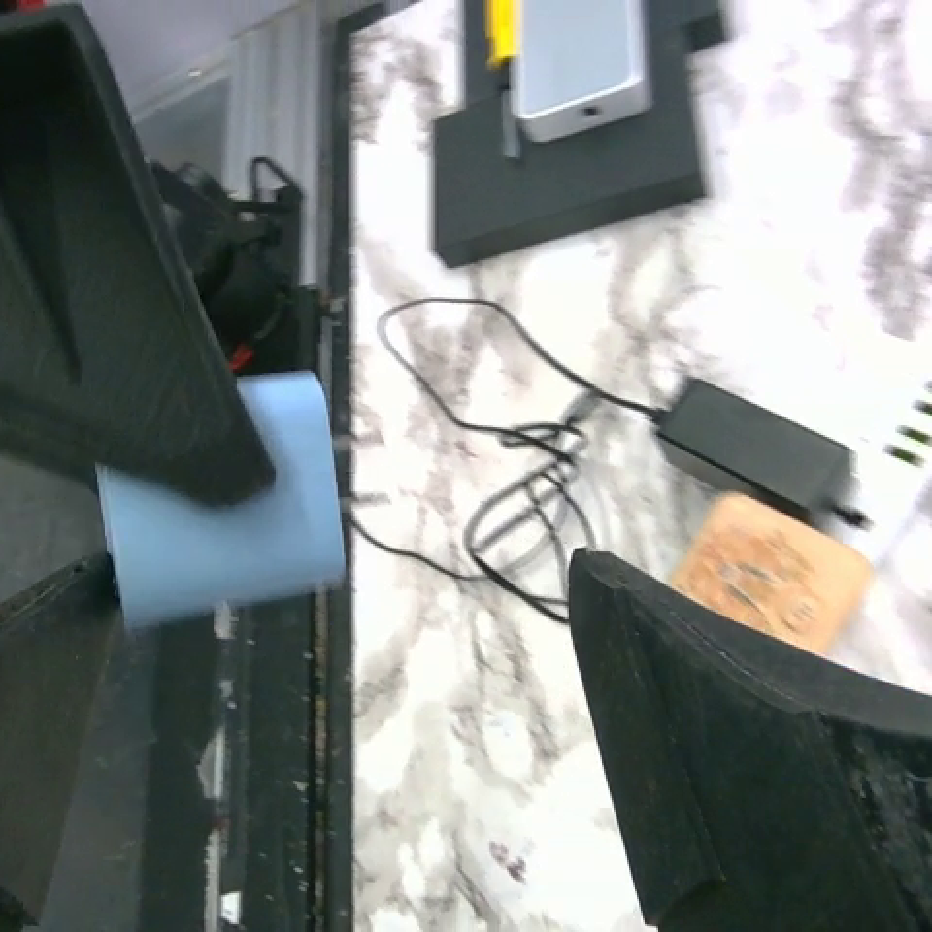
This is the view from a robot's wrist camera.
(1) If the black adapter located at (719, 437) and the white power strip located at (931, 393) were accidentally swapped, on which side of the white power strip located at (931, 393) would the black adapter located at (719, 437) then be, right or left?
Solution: Right.
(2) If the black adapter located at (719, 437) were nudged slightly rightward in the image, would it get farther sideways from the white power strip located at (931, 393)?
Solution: No.
